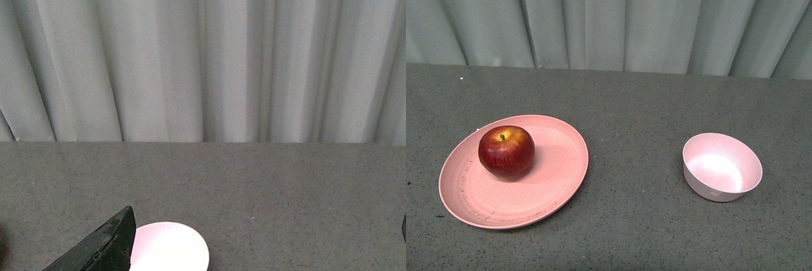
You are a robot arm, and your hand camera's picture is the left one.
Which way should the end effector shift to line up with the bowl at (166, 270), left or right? From what I can see, left.
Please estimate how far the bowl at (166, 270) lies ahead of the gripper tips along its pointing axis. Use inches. Still 8.2 in.
